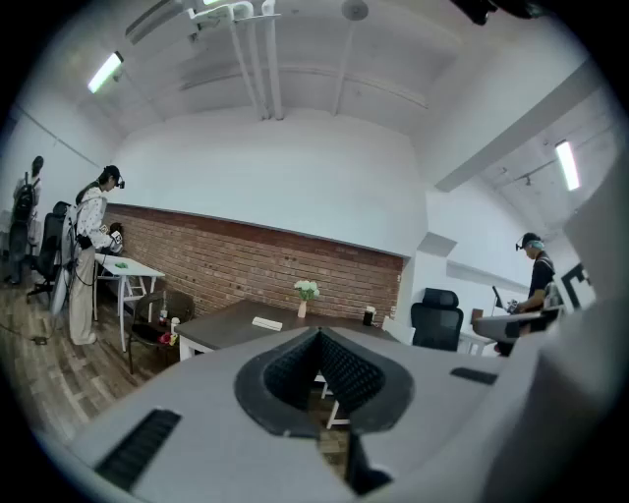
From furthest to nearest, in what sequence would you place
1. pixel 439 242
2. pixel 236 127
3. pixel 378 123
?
pixel 378 123, pixel 236 127, pixel 439 242

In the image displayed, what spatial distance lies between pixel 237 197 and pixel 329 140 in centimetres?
112.4

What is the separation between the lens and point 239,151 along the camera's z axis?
4.237ft

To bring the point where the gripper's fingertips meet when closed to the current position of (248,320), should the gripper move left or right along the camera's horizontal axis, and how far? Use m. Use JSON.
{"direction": "left", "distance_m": 0.410}

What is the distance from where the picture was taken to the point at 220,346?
0.457 m

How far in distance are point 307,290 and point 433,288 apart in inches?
46.15

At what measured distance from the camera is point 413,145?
1.478m

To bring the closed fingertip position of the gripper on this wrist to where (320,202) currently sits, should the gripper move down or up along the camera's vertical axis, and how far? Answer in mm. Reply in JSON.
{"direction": "up", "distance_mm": 486}

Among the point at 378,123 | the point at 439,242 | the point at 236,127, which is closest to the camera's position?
the point at 439,242

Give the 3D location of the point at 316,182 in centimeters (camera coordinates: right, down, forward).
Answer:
(0.1, -64.4, 128.5)

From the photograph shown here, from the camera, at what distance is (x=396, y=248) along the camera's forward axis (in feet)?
4.105

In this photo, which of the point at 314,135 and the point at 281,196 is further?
the point at 314,135

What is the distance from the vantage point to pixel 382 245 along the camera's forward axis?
4.083 feet

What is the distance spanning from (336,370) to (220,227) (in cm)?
159.1

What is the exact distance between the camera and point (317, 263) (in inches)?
52.08

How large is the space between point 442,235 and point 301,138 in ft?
5.548

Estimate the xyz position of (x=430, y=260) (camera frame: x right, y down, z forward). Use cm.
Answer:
(107.3, 8.1, 119.6)

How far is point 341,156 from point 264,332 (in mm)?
1625

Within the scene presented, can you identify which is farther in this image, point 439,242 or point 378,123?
point 378,123

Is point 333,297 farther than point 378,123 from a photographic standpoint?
No

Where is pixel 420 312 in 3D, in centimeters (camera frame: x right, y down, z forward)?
(86.4, 50.9, 104.6)

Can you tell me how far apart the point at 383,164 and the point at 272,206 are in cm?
123.4

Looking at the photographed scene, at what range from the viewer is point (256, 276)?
1267mm

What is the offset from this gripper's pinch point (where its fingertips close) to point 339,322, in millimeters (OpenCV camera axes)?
(172, 506, 993)

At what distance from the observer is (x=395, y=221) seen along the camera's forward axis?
4.215ft

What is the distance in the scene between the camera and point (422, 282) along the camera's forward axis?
3.810 ft

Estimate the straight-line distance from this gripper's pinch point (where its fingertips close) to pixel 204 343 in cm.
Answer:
63.0
